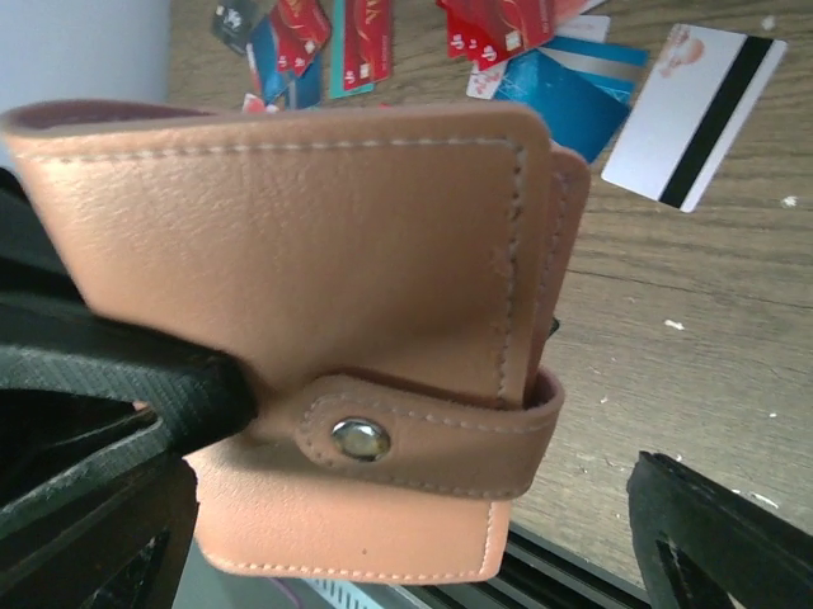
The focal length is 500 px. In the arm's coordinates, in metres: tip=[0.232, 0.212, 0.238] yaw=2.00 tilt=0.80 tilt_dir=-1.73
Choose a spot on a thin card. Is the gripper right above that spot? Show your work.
Thin card: at (706, 81)
Going straight down, the gripper lands at: (412, 483)
Gap right in the picture ≈ 0.009 m
Gap up in the picture ≈ 0.144 m
Picture right, in the arm's axes = (cos(yaw), sin(yaw)) = (cos(2.00), sin(2.00)) = (-0.416, 0.909)
Picture up, in the arm's axes = (-sin(yaw), cos(yaw)) = (-0.909, -0.416)
Move = gap right × picture right + gap up × picture up = 0.009 × (-0.416, 0.909) + 0.144 × (-0.909, -0.416) = (-0.135, -0.052) m
New position = tip + move = (0.232, 0.212) + (-0.135, -0.052) = (0.097, 0.160) m
Length of the move = √((-0.135)² + (-0.052)²) = 0.145 m
Lined up (within 0.02 m)? 0.145 ≥ 0.02, so no
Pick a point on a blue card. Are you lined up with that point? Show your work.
Blue card: at (582, 114)
Going straight down, the gripper lands at: (412, 483)
Gap right in the picture ≈ -0.055 m, after correcting for the viewing angle (in raw pixels, the point is right of the landing spot)
Gap up in the picture ≈ 0.142 m
Picture right, in the arm's axes = (cos(yaw), sin(yaw)) = (cos(2.00), sin(2.00)) = (-0.416, 0.909)
Picture up, in the arm's axes = (-sin(yaw), cos(yaw)) = (-0.909, -0.416)
Move = gap right × picture right + gap up × picture up = -0.055 × (-0.416, 0.909) + 0.142 × (-0.909, -0.416) = (-0.106, -0.109) m
New position = tip + move = (0.232, 0.212) + (-0.106, -0.109) = (0.126, 0.103) m
Length of the move = √((-0.106)² + (-0.109)²) = 0.152 m
Lined up (within 0.02 m)? 0.152 ≥ 0.02, so no
